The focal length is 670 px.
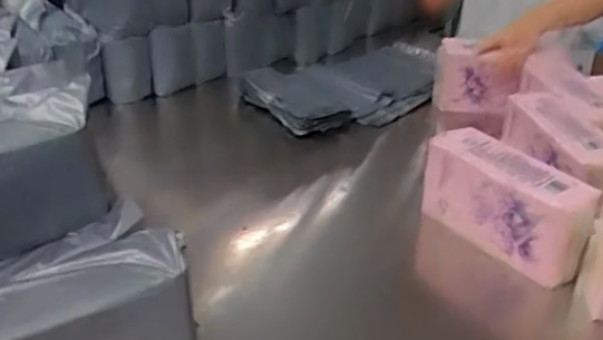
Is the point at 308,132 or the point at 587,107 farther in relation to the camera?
the point at 308,132

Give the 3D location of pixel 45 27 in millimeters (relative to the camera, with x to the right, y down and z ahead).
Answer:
(-472, -264, 1248)

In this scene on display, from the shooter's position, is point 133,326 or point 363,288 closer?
point 133,326

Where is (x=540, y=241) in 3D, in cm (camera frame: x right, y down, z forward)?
(31.7, 9.5, 88.0)

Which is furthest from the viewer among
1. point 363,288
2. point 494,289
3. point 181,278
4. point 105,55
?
point 105,55

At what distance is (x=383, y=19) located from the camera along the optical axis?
1.864 metres

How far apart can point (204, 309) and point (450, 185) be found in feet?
1.685

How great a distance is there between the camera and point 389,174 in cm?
127.4

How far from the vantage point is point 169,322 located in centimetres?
71.7

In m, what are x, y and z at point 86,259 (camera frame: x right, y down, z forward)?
(-0.224, 0.093, 0.714)

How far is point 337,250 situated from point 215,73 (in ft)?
1.543

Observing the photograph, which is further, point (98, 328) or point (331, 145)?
point (331, 145)

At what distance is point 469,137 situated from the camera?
1.014 meters

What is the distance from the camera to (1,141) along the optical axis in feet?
2.162

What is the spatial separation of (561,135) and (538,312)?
0.892 feet

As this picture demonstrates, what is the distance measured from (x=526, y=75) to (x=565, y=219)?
56.9 cm

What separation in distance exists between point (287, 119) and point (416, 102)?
1.074ft

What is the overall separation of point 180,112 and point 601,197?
30.00 inches

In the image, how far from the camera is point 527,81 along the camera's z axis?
53.16 inches

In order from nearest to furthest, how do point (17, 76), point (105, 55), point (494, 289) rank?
point (17, 76) → point (494, 289) → point (105, 55)

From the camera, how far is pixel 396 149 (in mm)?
1314

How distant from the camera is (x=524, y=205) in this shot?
0.894m

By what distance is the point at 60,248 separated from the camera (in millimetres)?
731
